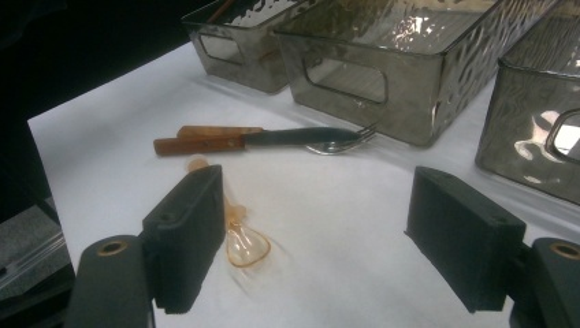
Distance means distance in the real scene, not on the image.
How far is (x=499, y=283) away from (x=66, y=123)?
1.648 ft

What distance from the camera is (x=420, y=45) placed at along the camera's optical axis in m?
0.338

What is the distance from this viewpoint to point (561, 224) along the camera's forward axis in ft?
0.540

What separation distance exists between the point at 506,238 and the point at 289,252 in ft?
0.460

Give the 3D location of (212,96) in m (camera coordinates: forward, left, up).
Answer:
(0.369, 0.095, 0.084)

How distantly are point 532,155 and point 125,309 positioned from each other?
20.7cm

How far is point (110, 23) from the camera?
83.7 cm

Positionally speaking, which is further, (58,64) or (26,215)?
(26,215)

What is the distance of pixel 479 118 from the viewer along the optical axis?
23.8 cm

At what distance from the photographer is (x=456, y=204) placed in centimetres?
7.7

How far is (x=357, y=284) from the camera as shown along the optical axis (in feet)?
0.547

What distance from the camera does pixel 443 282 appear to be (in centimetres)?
15.7

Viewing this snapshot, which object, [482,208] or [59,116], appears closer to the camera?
[482,208]

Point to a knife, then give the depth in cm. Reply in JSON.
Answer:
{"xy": [207, 130], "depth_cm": 29.6}

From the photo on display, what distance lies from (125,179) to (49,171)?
4.60 inches

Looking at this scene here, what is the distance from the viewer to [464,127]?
234mm

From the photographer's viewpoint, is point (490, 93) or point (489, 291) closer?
point (489, 291)

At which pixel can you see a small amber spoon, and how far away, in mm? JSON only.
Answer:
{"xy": [242, 242], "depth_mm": 204}

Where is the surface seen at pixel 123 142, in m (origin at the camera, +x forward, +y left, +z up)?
(0.337, 0.188, 0.024)

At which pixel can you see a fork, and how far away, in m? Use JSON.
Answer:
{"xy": [330, 148], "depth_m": 0.249}
